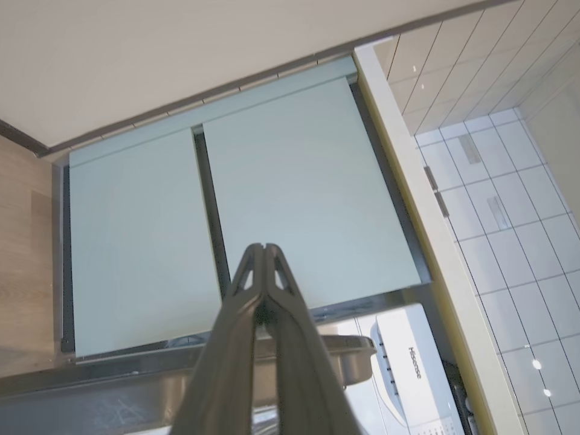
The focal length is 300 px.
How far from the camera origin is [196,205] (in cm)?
67.0

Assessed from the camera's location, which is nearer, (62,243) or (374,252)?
(374,252)

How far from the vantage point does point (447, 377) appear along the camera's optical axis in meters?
0.542

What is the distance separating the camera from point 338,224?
23.89 inches

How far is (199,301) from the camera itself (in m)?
0.612

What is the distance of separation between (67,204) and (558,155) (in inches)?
58.35

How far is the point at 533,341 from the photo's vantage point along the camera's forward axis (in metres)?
0.916

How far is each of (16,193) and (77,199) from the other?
147mm

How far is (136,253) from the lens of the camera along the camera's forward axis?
66.3 centimetres

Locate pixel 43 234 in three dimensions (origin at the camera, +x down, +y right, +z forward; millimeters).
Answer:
(46, -661, 733)

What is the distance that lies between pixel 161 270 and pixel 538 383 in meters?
1.094

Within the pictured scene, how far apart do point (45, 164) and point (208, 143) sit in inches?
21.02

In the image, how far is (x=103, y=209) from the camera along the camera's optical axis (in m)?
0.708

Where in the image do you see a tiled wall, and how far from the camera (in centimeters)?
(512, 211), 100.4 centimeters

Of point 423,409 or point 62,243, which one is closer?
point 423,409

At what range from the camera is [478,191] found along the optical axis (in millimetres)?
1027

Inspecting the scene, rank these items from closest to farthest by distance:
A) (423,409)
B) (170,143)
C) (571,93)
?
(423,409) < (170,143) < (571,93)

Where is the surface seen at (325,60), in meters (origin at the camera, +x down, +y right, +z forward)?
(-0.366, 0.082, 0.685)
